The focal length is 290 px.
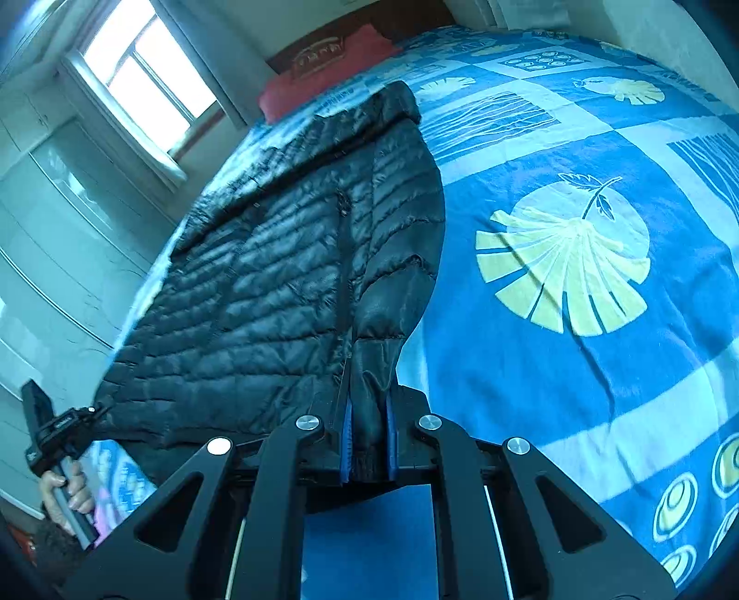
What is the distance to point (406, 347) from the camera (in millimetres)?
171

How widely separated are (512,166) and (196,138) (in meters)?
2.353

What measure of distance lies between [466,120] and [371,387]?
34.7cm

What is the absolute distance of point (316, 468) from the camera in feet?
0.205

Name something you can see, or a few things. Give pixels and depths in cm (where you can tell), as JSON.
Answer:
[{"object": "bright window", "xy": [143, 69]}, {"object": "jacket", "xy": [277, 277]}, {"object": "bedspread", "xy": [578, 231], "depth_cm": 15.0}]

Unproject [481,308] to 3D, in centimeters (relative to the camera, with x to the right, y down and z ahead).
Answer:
(6.6, 0.6, 16.2)

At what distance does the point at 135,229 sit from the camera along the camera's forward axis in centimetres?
176.6

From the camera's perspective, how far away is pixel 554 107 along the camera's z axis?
8.92 inches

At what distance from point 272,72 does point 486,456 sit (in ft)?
6.643

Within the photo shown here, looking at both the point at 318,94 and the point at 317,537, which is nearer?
the point at 317,537

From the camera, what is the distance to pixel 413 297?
0.419 ft

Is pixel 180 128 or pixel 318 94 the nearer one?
pixel 318 94

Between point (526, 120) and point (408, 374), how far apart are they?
298mm

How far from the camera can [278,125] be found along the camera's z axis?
106.2cm

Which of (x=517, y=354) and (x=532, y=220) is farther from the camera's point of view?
(x=532, y=220)

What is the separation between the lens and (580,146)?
180mm

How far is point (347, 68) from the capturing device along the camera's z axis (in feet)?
3.397

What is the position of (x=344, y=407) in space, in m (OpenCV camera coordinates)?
(-0.008, 0.035, 0.086)
